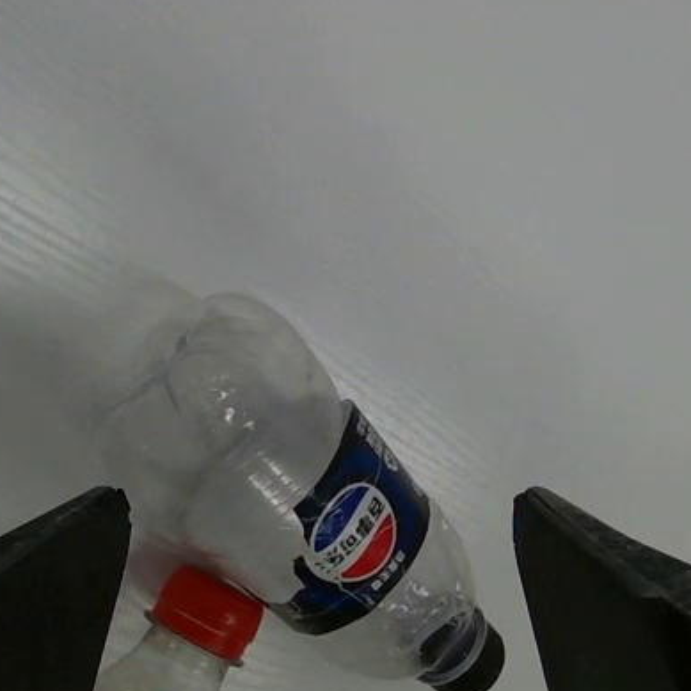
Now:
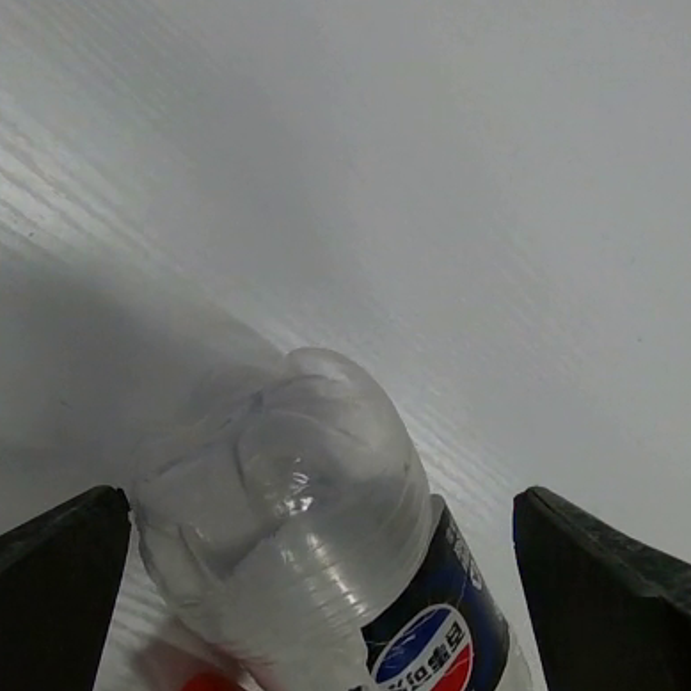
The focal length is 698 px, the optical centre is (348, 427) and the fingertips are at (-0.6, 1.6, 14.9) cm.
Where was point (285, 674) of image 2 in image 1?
[243, 559]
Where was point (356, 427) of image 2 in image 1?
[265, 351]
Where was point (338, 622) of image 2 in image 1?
[279, 513]
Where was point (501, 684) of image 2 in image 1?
[425, 544]
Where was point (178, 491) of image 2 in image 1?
[128, 423]
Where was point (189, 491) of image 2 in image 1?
[137, 422]
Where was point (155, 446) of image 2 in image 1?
[101, 391]
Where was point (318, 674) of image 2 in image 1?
[269, 554]
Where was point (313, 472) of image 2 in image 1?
[236, 395]
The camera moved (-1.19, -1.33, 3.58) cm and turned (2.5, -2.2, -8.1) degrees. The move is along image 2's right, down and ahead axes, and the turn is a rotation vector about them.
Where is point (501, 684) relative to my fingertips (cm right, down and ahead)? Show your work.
Same point in image 1: (425, 544)
Lens distortion: small
Without the rotation = (425, 544) rotated by (-2.5, 2.2, 8.1) degrees = (433, 588)
Shift in y = 588 - 684 = -96 px
Pixels from centre = 588 - 427 = 161 px
Depth = (focal length × move down - pixels from centre × move ahead) / shift = (698 × (-1.33) - 161 × 3.58) / (-96) = (-928.34 - 576.38) / (-96) = -1504.72 / (-96) = 15.7 cm
Right of the camera = (x - centre x) × depth / focal length = (501 - 348) × 15.7 / 698 = 3.4 cm
Down from the camera = (y - centre y) × depth / focal length = (684 - 427) × 15.7 / 698 = 5.8 cm
From the fingertips = (right, down, depth) - fingertips = (3.4, 5.8, 15.7) - (-0.6, 1.6, 14.9) = (4.0, 4.2, 0.8) cm
If I closed now, would that point be between the fingertips? no
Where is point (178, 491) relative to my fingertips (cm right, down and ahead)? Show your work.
Same point in image 1: (128, 423)
Lens distortion: small
Without the rotation = (128, 423) rotated by (-2.5, 2.2, 8.1) degrees = (158, 425)
Shift in y = 425 - 491 = -66 px
Pixels from centre = 425 - 427 = -2 px
Depth = (focal length × move down - pixels from centre × move ahead) / shift = (698 × (-1.33) - (-2) × 3.58) / (-66) = (-928.34 - (-7.16)) / (-66) = -921.18 / (-66) = 14.0 cm
Right of the camera = (x - centre x) × depth / focal length = (178 - 348) × 14.0 / 698 = -3.4 cm
Down from the camera = (y - centre y) × depth / focal length = (491 - 427) × 14.0 / 698 = 1.3 cm
From the fingertips = (right, down, depth) - fingertips = (-3.4, 1.3, 14.0) - (-0.6, 1.6, 14.9) = (-2.8, -0.3, -0.9) cm
If I closed now, would that point be between the fingertips? maybe
